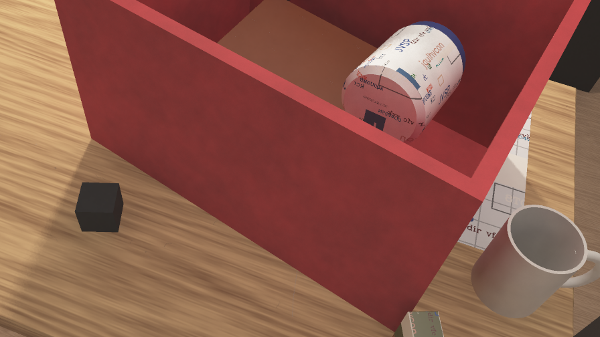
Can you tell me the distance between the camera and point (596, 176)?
1828 millimetres

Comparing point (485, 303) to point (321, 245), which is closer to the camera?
point (321, 245)

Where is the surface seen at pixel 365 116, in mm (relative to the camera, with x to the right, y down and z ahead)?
(62, -50, 519)

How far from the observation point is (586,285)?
1.555 metres

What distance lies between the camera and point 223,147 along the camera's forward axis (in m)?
0.488

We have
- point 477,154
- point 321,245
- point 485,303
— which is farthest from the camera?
point 477,154

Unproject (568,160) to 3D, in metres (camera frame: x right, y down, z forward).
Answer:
(0.343, -0.011, 0.700)

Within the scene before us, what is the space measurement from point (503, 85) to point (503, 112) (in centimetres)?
3.8

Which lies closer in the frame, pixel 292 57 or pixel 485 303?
pixel 485 303

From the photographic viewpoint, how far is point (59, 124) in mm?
640

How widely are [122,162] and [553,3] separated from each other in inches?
18.87

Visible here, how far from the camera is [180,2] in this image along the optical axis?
626 millimetres

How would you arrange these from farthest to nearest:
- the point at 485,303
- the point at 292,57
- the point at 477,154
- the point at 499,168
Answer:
1. the point at 477,154
2. the point at 292,57
3. the point at 485,303
4. the point at 499,168

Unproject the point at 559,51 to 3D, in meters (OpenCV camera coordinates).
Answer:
(0.222, -0.101, 0.470)

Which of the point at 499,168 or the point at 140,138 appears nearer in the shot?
the point at 499,168

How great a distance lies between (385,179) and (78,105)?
43.1 centimetres

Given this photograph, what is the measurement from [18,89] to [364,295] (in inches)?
18.97

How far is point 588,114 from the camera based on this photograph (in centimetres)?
202.1

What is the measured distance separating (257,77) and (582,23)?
73.45 inches

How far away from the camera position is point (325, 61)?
1.970 feet

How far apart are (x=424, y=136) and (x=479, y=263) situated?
19.4 cm

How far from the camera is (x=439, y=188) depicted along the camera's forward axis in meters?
0.371

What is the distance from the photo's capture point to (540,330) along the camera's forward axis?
0.546 meters
